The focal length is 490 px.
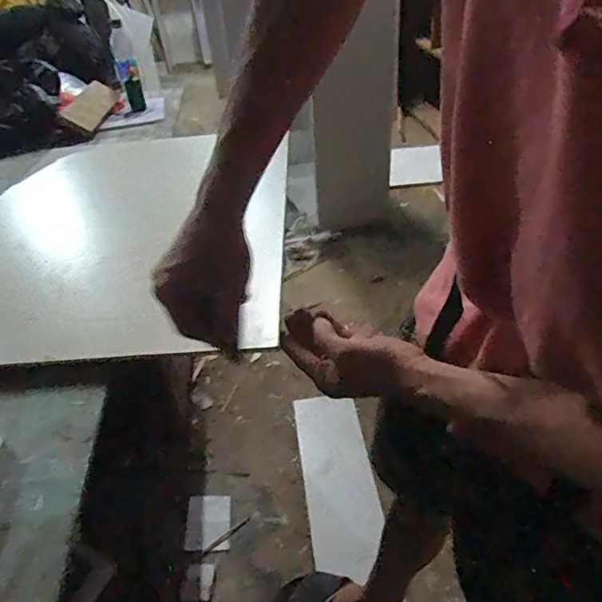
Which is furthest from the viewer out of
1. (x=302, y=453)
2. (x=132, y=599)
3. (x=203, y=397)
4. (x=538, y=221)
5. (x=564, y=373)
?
(x=203, y=397)

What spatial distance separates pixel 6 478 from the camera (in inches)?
15.43

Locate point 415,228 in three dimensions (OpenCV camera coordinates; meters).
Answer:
(0.528, -0.333, 2.250)

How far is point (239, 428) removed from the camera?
146.5 centimetres

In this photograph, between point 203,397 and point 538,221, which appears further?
point 203,397

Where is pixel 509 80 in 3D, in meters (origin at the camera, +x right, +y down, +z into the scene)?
(0.112, -0.118, 0.261)

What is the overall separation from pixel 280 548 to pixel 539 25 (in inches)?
47.02

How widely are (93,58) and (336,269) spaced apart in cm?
158.1

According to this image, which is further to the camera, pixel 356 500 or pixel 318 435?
pixel 318 435

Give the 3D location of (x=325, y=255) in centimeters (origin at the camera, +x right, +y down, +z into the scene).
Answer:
(10.7, -20.2, 214.7)

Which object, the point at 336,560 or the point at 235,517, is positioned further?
the point at 235,517

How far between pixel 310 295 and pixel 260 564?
3.441ft

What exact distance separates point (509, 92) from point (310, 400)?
1273 mm

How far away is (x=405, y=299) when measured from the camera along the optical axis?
190.9 cm

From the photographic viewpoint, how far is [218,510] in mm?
1248

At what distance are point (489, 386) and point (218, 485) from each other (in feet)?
3.539

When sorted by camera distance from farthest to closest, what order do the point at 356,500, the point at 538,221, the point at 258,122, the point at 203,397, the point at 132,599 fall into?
the point at 203,397
the point at 356,500
the point at 132,599
the point at 258,122
the point at 538,221

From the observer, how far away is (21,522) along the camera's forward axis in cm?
36.3

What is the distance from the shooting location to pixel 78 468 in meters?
0.397

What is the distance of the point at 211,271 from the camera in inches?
16.52

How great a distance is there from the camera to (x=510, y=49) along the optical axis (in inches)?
9.85

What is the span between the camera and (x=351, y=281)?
200.8cm

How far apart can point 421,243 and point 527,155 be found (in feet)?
6.227
